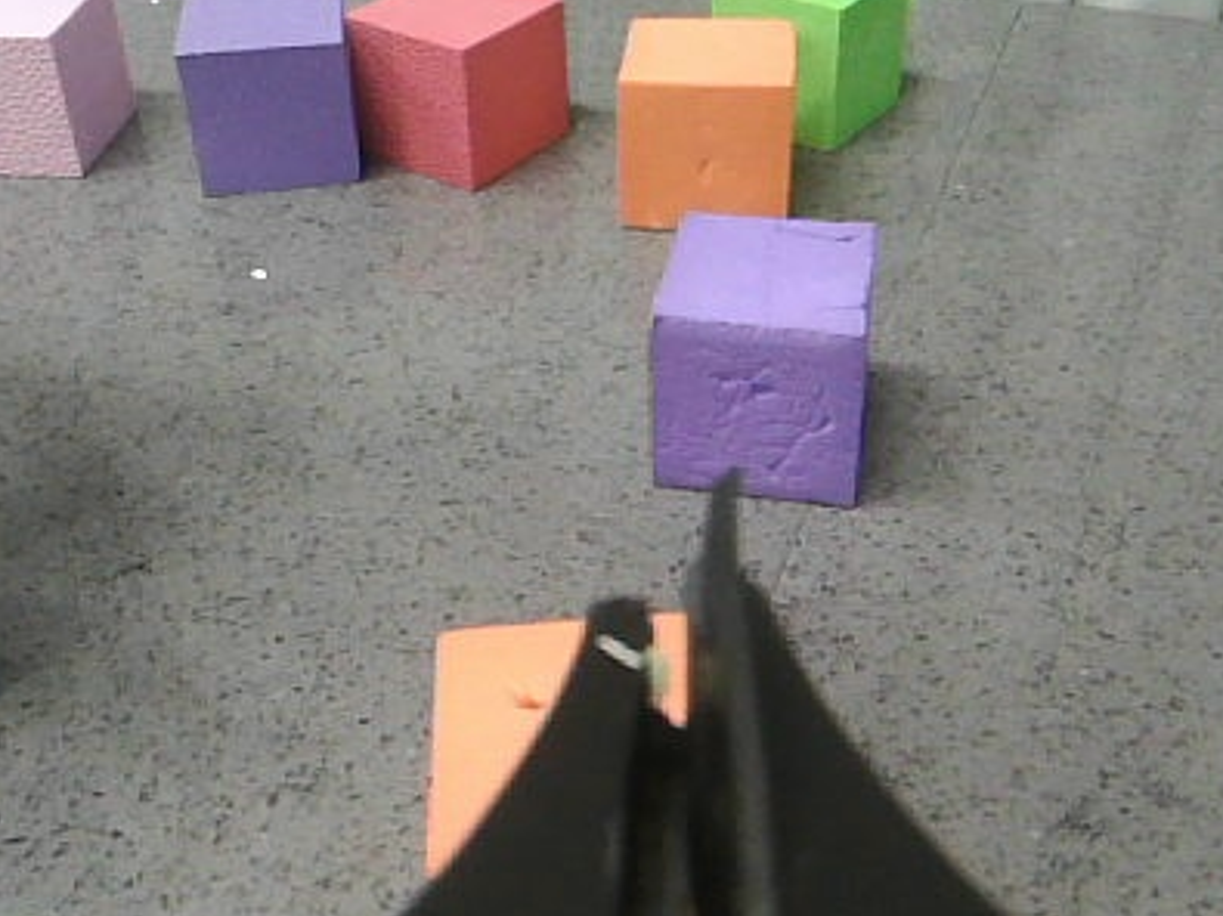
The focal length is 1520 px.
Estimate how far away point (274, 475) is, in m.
0.448
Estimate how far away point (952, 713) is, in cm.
36.9
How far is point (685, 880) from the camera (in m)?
0.099
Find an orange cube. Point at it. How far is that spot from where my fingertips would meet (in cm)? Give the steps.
Where the fingertips would meet: pixel (692, 710), depth ≈ 11.7 cm
Orange cube: pixel (707, 82), depth ≈ 53.2 cm
Forward = object depth - fingertip depth = 53.2 - 11.7 = 41.5 cm
Right of the fingertips ≈ 1.6 cm
Down from the fingertips ≈ -10.5 cm
Total distance = √(forward² + right² + down²) = √(41.5² + 1.6² + (-10.5)²) = 42.8 cm
